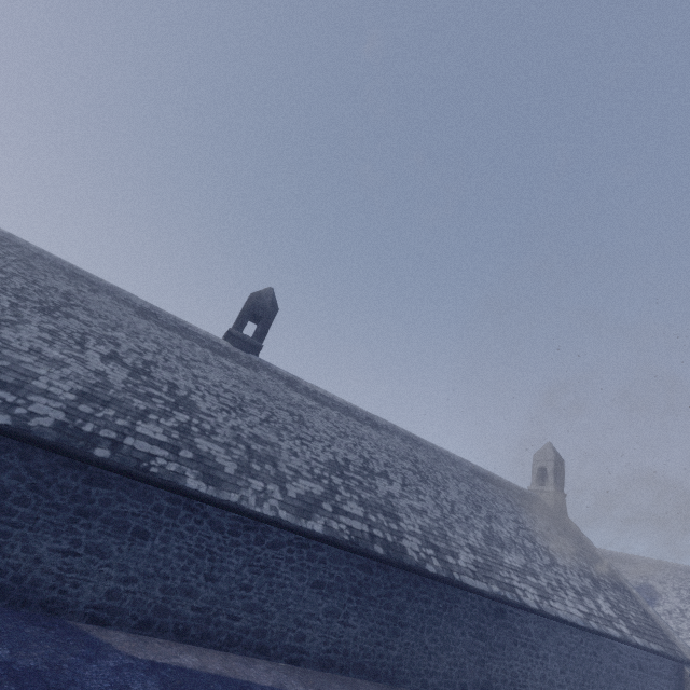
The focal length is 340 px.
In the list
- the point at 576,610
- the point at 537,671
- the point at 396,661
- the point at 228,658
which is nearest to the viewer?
the point at 228,658

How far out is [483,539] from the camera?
14352 millimetres

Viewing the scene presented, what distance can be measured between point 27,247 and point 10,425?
33.5 ft

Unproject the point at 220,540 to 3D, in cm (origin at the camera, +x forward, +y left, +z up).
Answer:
(855, 308, -485)

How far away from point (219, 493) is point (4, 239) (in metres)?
13.4

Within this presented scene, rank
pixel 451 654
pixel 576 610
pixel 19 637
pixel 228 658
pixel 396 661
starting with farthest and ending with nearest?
pixel 576 610, pixel 451 654, pixel 396 661, pixel 228 658, pixel 19 637

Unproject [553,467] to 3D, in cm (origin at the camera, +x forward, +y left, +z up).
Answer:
(2394, -1447, -849)

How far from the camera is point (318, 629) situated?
9.02 metres

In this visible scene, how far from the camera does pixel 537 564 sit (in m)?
15.2

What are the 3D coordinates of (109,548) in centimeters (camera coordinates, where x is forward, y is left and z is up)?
(754, 515, -444)

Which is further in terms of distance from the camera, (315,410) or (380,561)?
(315,410)

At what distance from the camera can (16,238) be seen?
13.7 metres

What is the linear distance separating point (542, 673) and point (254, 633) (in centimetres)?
1060

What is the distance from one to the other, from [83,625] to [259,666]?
3811 millimetres

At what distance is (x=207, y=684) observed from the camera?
21.2 feet

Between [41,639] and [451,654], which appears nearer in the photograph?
[41,639]

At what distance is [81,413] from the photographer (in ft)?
27.9

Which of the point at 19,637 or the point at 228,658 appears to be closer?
the point at 19,637

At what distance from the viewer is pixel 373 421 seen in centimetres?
1883

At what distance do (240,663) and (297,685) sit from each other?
52.2 inches

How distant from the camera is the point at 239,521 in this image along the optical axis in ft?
29.1

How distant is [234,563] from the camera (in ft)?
28.1

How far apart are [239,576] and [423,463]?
1130 centimetres
